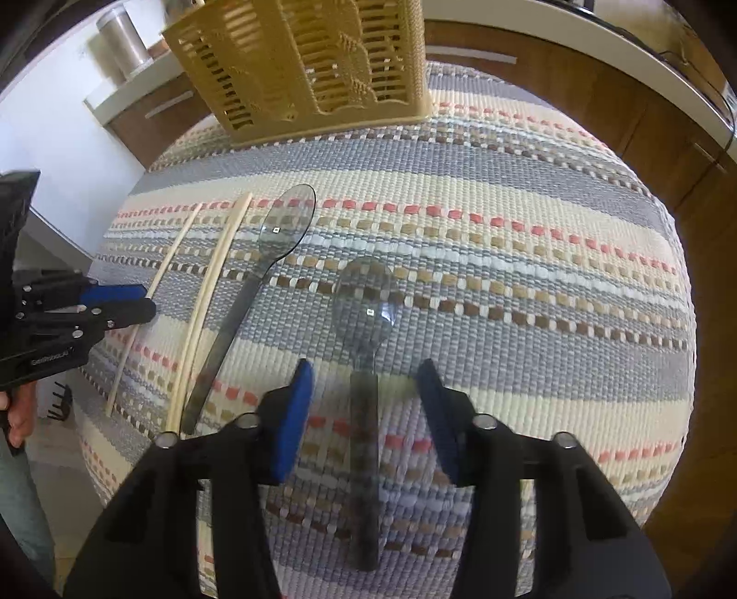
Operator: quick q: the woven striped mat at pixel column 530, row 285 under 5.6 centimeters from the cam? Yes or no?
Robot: No.
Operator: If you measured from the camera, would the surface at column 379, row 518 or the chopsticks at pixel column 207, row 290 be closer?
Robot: Pretty sure it's the surface at column 379, row 518.
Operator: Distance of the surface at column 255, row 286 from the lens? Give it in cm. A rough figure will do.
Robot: 16 centimeters, roughly.
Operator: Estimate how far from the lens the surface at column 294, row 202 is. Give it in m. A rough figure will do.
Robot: Close to 0.18 meters.
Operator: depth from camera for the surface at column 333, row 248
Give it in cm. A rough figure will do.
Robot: Somewhere near 16 centimeters.
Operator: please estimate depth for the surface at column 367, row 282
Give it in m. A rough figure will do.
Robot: 0.15 meters from the camera.
